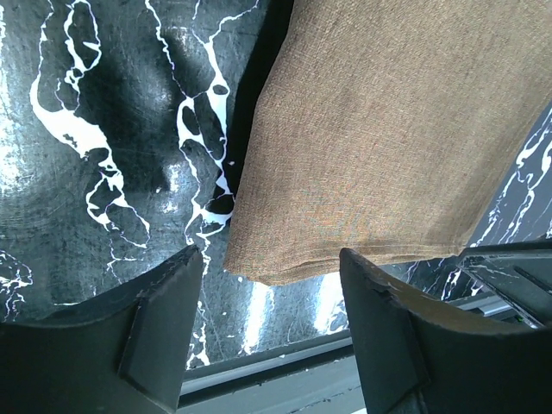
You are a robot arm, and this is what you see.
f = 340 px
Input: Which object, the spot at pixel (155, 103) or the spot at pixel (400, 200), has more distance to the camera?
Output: Probably the spot at pixel (400, 200).
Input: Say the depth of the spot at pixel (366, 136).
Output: It's about 194 millimeters away.
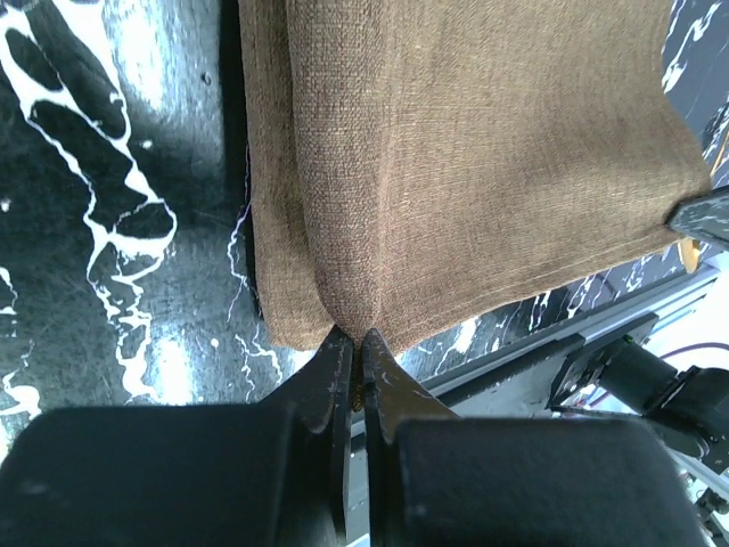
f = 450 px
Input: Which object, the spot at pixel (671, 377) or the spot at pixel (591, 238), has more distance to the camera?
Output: Probably the spot at pixel (671, 377).
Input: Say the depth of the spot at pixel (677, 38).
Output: It's about 264 millimeters away.
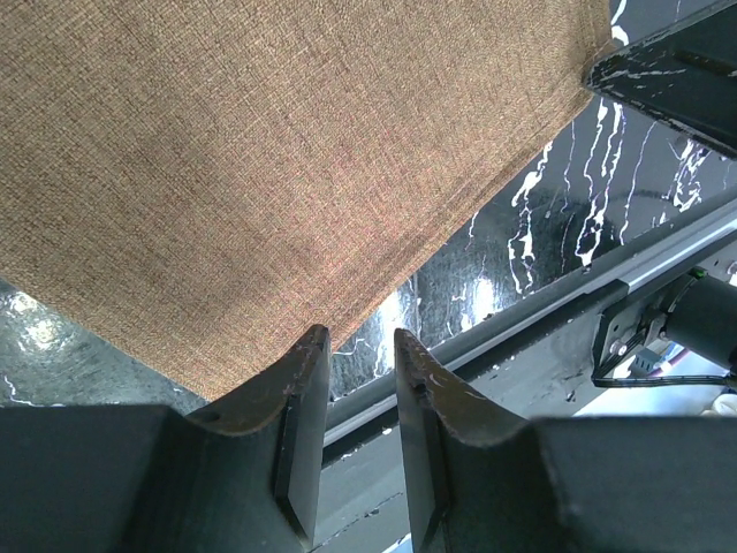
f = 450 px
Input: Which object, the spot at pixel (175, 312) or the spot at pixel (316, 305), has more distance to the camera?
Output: Probably the spot at pixel (316, 305).
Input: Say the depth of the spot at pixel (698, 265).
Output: It's about 381 millimeters away.
